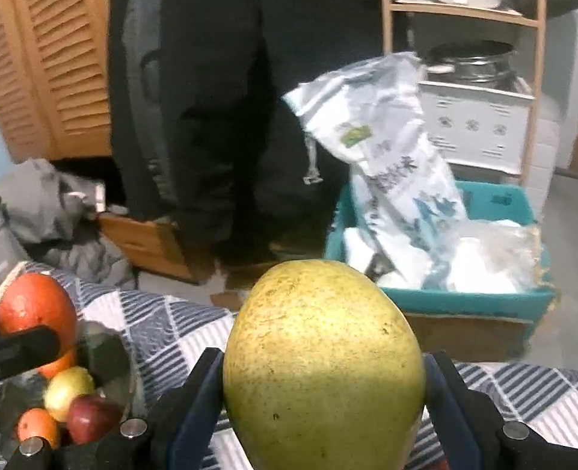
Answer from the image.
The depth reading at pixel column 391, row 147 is fifty-six centimetres.
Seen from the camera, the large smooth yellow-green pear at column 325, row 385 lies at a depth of nine centimetres.
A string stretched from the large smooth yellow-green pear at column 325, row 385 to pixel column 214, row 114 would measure fifty-three centimetres.
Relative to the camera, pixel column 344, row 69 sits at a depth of forty-nine centimetres.
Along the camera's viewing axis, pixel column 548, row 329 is seventy-five centimetres out.
